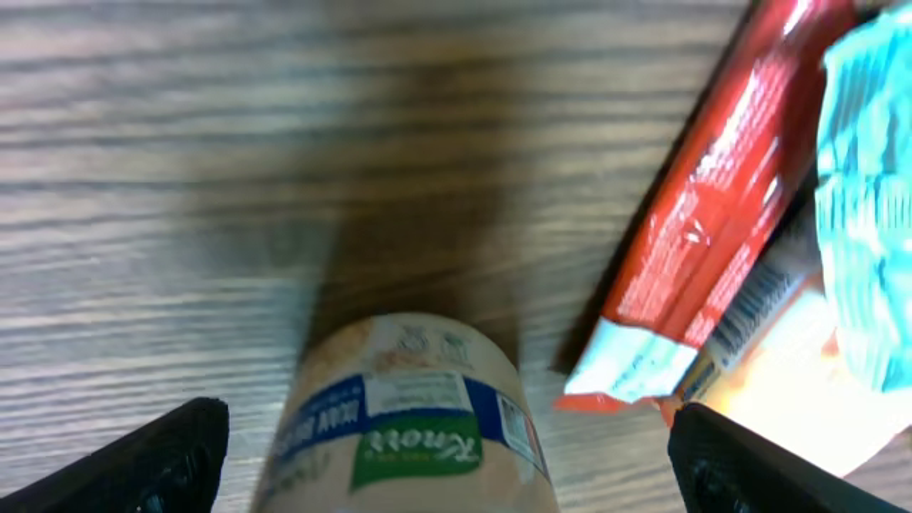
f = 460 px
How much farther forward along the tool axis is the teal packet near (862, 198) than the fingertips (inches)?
roughly 0.4 in

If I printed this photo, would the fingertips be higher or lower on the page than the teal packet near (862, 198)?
lower

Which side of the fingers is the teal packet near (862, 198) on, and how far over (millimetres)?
right: 76 mm

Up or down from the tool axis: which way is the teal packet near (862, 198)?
up

